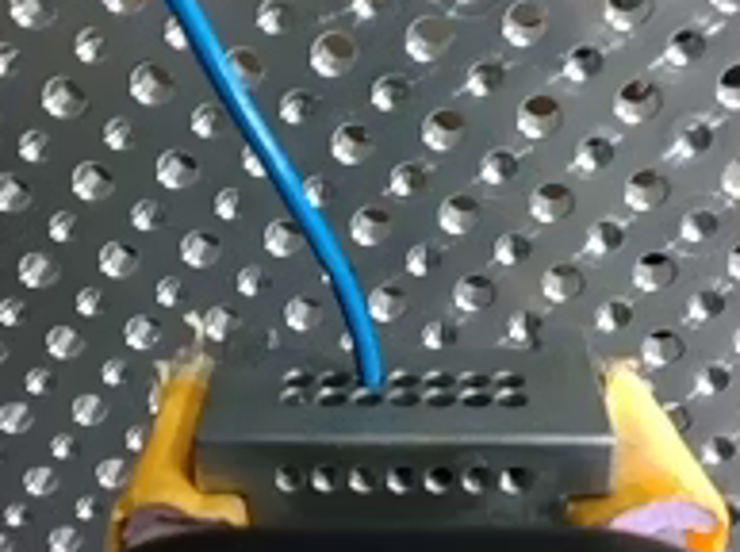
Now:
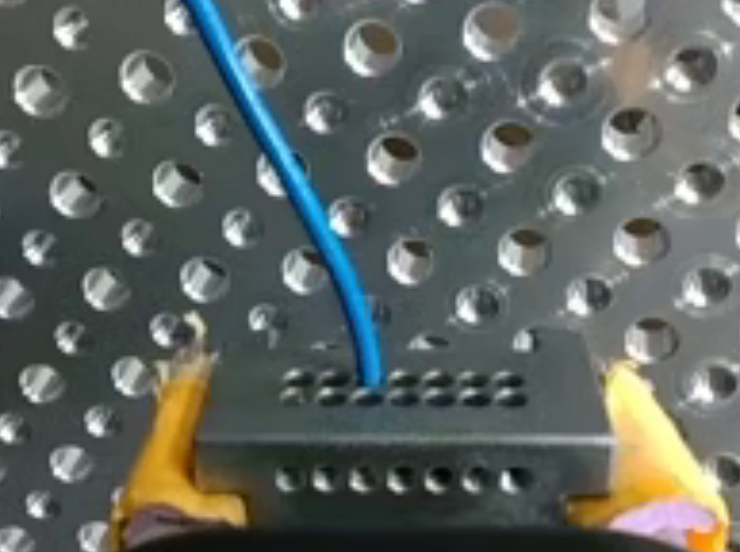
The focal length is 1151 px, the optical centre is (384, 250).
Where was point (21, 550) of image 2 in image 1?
[45, 495]
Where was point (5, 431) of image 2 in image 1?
[32, 388]
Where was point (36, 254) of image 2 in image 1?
[58, 233]
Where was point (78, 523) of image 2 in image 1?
[96, 467]
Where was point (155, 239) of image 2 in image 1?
[159, 216]
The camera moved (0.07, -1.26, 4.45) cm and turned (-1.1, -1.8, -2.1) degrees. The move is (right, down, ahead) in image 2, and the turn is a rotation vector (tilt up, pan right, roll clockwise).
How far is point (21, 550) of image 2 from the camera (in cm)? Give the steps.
Match in image 1: (45, 495)
Lens distortion: small
Corrected for the turn = (45, 495) rotated by (1.1, 1.8, 2.1) degrees = (77, 458)
Parallax in y = 458 - 550 = -92 px
Pixels from centre = 458 - 250 = 208 px
Depth = (focal length × move down - pixels from centre × move ahead) / parallax = (1151 × (-1.26) - 208 × 4.45) / (-92) = (-1450.26 - 925.6) / (-92) = -2375.86 / (-92) = 25.8 cm
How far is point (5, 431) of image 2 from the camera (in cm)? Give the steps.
Match in image 1: (32, 388)
Lens distortion: small
Corrected for the turn = (32, 388) rotated by (1.1, 1.8, 2.1) degrees = (67, 352)
Parallax in y = 352 - 431 = -79 px
Pixels from centre = 352 - 250 = 102 px
Depth = (focal length × move down - pixels from centre × move ahead) / parallax = (1151 × (-1.26) - 102 × 4.45) / (-79) = (-1450.26 - 453.9) / (-79) = -1904.16 / (-79) = 24.1 cm
